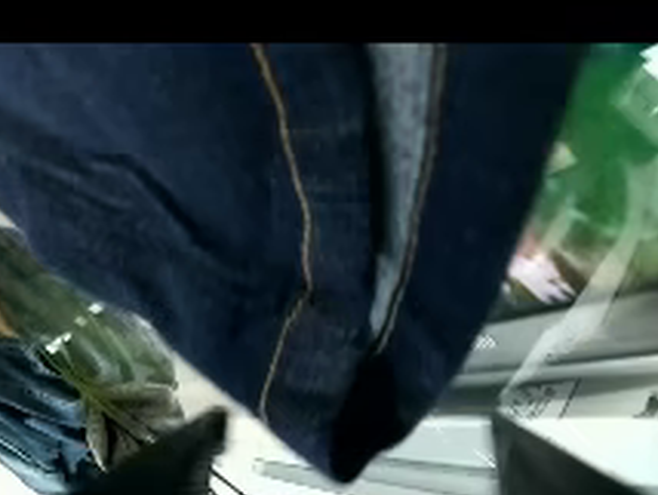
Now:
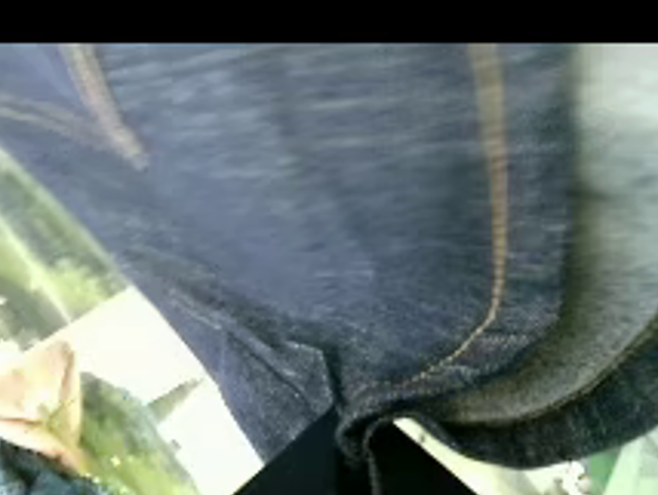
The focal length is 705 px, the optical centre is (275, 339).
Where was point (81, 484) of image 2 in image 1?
[4, 345]
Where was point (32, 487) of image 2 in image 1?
out of view
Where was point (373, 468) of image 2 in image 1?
on the gripper
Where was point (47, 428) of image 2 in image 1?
out of view
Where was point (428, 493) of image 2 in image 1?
on the gripper
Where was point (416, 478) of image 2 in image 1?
on the gripper
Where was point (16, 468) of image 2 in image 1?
out of view
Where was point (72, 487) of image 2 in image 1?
out of view
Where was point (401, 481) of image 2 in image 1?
on the gripper
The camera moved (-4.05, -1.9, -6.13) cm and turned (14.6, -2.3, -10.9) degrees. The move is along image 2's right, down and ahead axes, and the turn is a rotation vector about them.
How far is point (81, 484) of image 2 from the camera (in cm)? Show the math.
Same point in image 1: (4, 345)
Lens distortion: small
Without the rotation = (4, 345) rotated by (-14.6, 2.3, 10.9) degrees = (16, 476)
Parallax in x = 16 - 81 = -65 px
Pixels from centre = 16 - 275 = -259 px
Depth = (focal length · move right - pixels from centre · move ahead) / parallax = (705 · (-4.05) - (-259) · (-6.13)) / (-65) = (-2855.25 - 1587.67) / (-65) = -4442.92 / (-65) = 68.4 cm
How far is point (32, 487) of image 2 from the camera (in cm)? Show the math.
Same point in image 1: out of view, so can't triangulate
Depth by eye ≈ 67.1 cm
